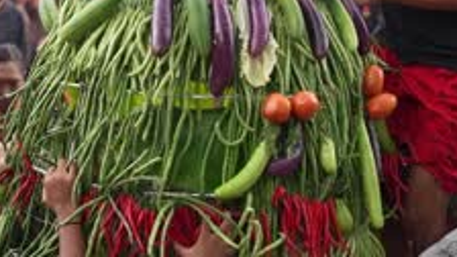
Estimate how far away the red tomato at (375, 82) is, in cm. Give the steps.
Edges: (373, 64), (373, 96)
Real size ≈ 8.4 cm
Apparent size = 96 − 64 = 32 px
Focal length ≈ 1380 px
Distance from the camera = focal length × real size ÷ apparent size = 1380 × 8.4 ÷ 32 = 362.2 cm
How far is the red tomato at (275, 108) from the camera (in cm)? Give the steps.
Edges: (276, 92), (276, 124)
Real size ≈ 7.7 cm
Apparent size = 124 − 92 = 32 px
Distance from the camera = focal length × real size ÷ apparent size = 1380 × 7.7 ÷ 32 = 332.1 cm
